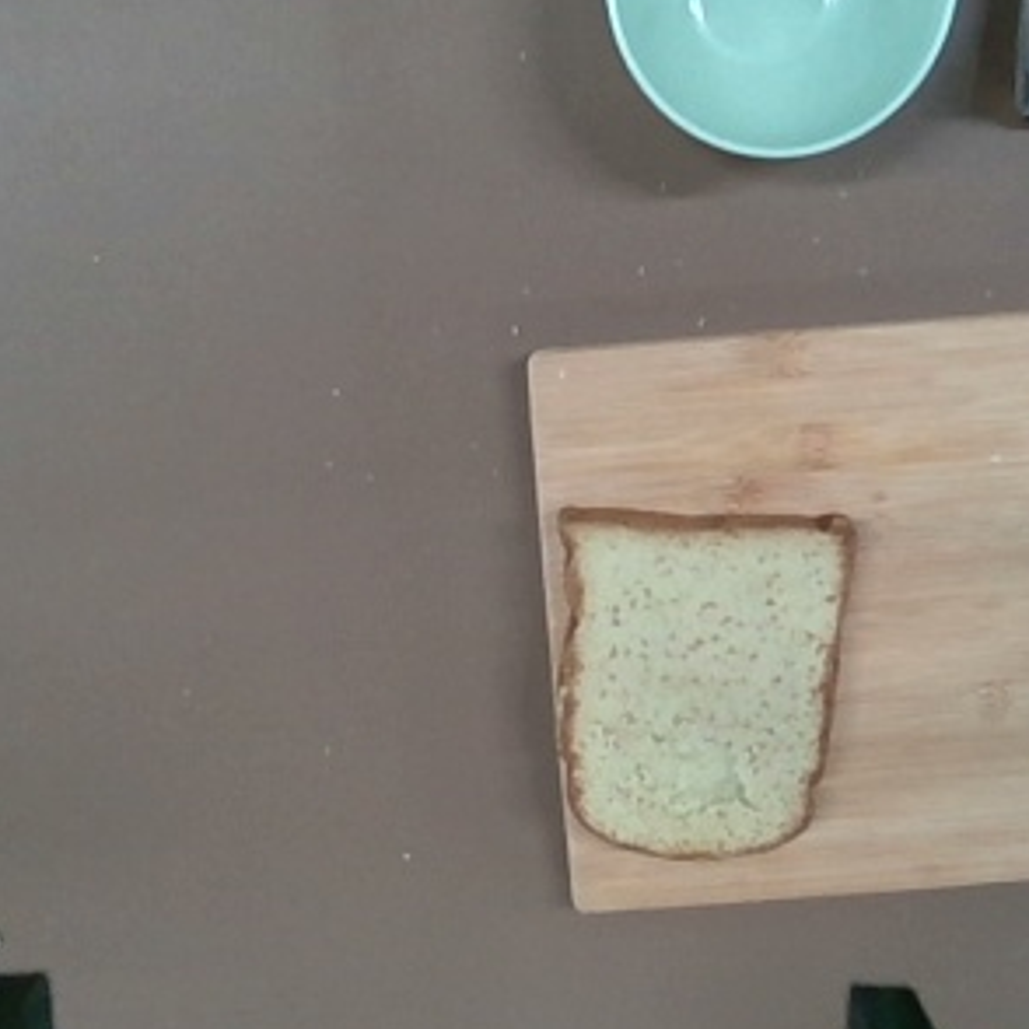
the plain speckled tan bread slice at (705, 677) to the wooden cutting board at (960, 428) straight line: 14.2 centimetres.
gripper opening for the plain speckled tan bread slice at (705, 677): 11.0 centimetres.
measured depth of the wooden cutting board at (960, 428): 53.2 centimetres.
